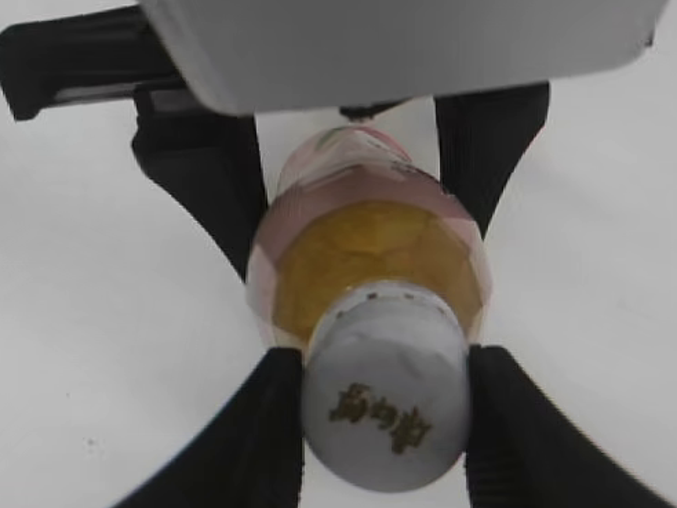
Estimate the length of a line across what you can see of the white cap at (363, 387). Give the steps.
Real span ≈ 2.5 cm
Edges: (304, 387), (468, 387)
Apparent span = 468 − 304 = 164 px
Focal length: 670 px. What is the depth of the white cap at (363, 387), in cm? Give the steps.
Distance = focal length × real span / apparent span = 670 × 2.5 / 164 = 10.2 cm
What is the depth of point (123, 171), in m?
0.305
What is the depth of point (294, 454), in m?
0.107
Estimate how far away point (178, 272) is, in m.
0.312
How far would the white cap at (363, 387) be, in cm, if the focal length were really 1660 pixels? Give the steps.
Distance = focal length × real span / apparent span = 1660 × 2.5 / 164 = 25.3 cm
